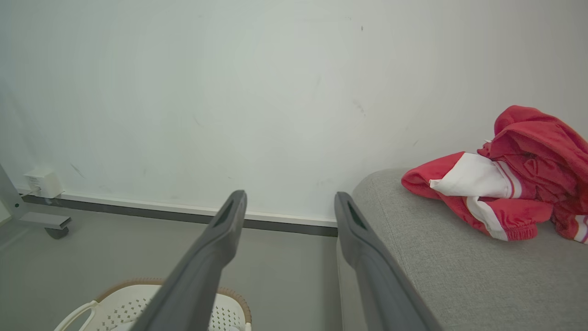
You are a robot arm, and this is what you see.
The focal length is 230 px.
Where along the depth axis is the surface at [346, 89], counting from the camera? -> 53.7 cm
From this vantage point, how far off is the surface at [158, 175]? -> 72.4 cm
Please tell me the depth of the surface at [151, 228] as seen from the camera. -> 77.5 cm
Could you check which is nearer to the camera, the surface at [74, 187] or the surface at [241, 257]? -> the surface at [241, 257]
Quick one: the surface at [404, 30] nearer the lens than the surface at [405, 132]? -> yes
